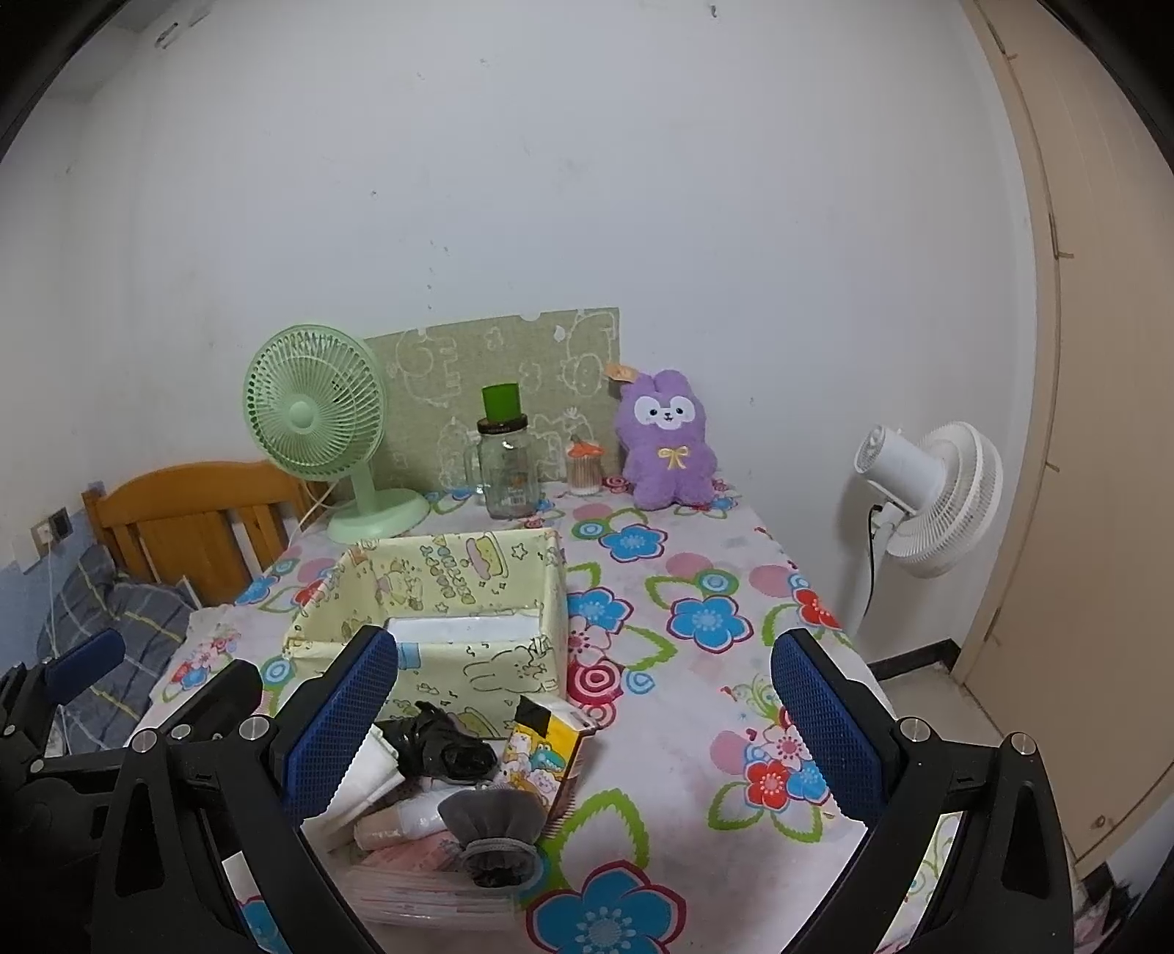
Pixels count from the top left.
Input: Does the purple plush rabbit span less than 0.086 m in width? Return a boolean.
Output: False
Input: Left or right: which way does the purple plush rabbit travel to reach the white floor fan in this shot?
Output: Right.
